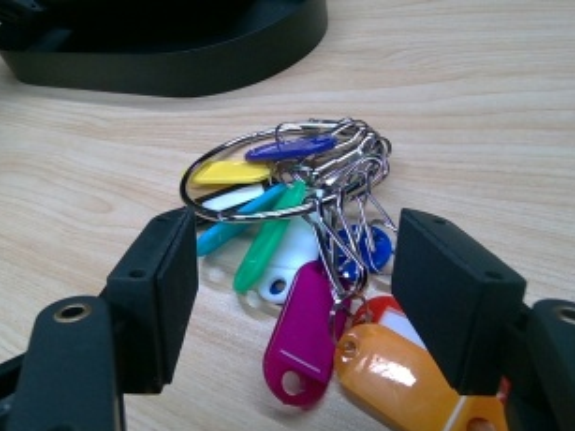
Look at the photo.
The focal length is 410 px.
Quick check: how far is the yellow tag at (221, 173) from the magenta tag at (298, 355)? I need it in millimeters. No need to be exact. Just the number. Answer: 98
Say the depth of the magenta tag at (298, 355). I need it in millimeters. No need to be exact. Just the number. Answer: 121
What's the real length of the magenta tag at (298, 355), longest dimension? I need it in millimeters. No need to be exact. Just the number. Answer: 40
